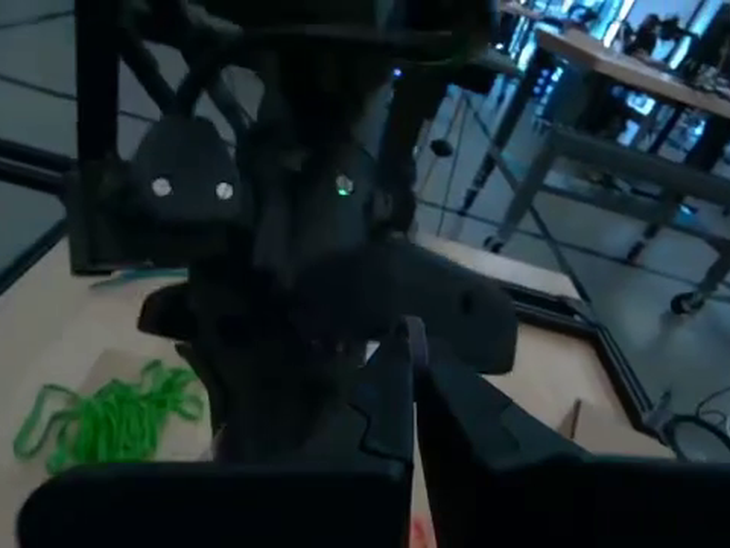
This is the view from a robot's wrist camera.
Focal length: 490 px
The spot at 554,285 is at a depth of 819 millimeters.
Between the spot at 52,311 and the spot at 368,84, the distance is 447 millimeters.
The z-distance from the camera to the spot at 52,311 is 478 millimeters.
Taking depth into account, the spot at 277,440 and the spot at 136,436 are 265 millimeters apart.
